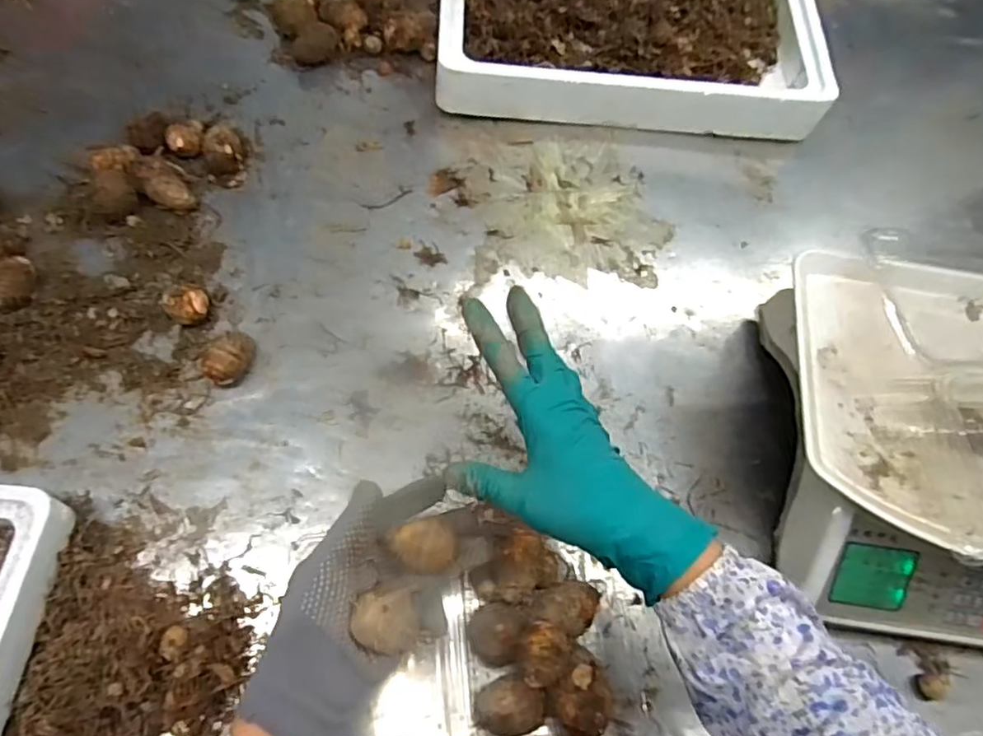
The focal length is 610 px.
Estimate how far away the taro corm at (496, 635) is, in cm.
47.5
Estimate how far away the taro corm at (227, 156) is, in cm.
65.7
